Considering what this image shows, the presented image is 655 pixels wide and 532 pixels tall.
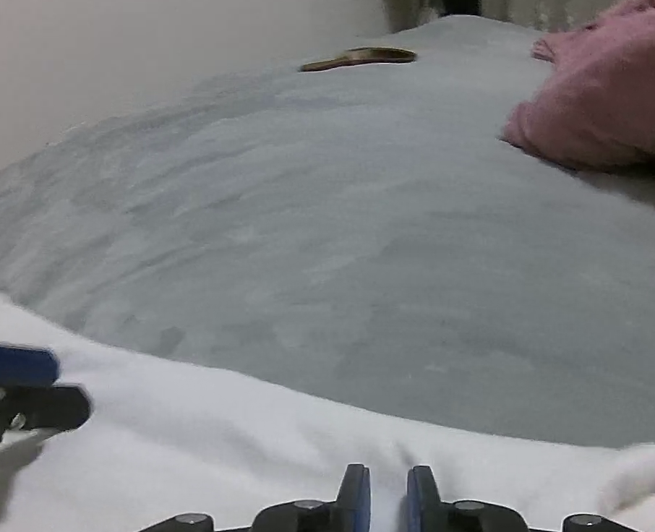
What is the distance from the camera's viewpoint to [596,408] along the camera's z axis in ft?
0.641

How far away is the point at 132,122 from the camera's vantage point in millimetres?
608

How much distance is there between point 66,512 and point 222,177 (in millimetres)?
323

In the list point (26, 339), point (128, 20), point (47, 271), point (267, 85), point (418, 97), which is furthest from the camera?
point (128, 20)

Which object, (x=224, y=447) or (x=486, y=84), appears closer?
(x=224, y=447)

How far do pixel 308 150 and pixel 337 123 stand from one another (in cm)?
9.2

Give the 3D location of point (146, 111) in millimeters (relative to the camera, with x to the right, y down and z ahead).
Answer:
(-232, -201, 643)

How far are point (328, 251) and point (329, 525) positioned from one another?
239 millimetres

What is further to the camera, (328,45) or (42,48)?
(328,45)

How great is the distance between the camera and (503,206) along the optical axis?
1.203 feet

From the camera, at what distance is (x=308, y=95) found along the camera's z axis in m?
0.685

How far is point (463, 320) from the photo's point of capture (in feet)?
0.836

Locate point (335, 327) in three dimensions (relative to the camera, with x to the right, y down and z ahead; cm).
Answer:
(0.4, 2.9, 25.9)

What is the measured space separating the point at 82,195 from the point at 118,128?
0.597ft

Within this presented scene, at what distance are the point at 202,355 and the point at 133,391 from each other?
0.052 meters

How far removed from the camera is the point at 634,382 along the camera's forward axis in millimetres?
204

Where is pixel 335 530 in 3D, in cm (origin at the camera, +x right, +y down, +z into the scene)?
(0.1, 4.8, 9.1)

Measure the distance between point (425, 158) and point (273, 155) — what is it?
135 mm

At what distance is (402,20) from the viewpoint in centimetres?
245.9

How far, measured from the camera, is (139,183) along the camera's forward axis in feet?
1.480

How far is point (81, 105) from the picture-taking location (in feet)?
4.081

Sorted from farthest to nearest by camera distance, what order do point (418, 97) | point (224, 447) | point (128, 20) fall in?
point (128, 20) → point (418, 97) → point (224, 447)
